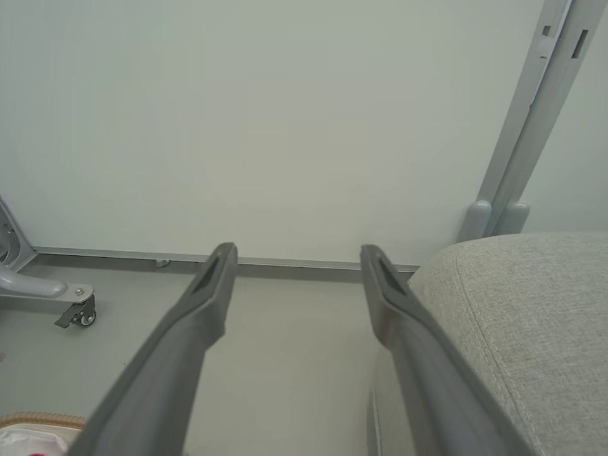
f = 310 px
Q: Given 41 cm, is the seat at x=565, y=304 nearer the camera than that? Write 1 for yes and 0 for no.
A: 1
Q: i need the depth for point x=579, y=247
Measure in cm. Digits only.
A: 26.8
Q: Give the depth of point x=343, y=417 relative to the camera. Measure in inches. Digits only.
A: 18.6
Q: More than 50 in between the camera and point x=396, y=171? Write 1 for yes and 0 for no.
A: 0
